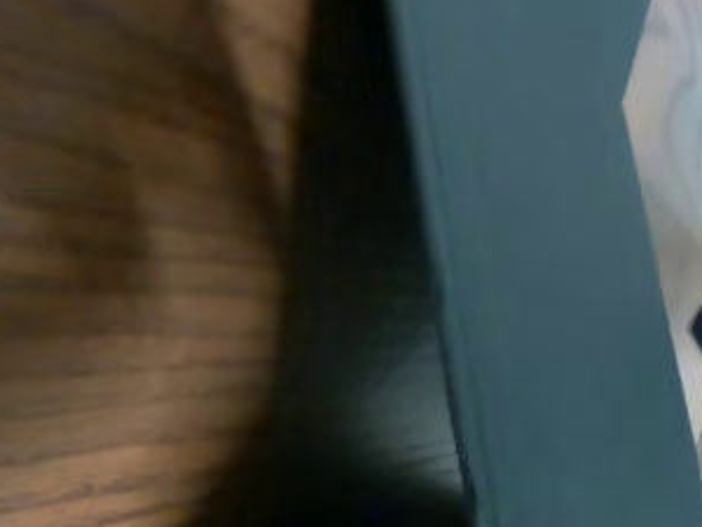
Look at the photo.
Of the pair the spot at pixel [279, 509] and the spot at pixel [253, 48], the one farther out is the spot at pixel [279, 509].
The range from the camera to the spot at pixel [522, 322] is 6.0 inches.
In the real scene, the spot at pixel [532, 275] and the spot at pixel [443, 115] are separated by 1.7 inches, point to point.
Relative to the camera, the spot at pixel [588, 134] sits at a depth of 8.8 inches.
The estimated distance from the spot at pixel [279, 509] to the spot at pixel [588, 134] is 5.4 inches.
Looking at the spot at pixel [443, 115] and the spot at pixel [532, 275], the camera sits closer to the spot at pixel [443, 115].
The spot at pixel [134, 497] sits 5.2 inches from the camera.
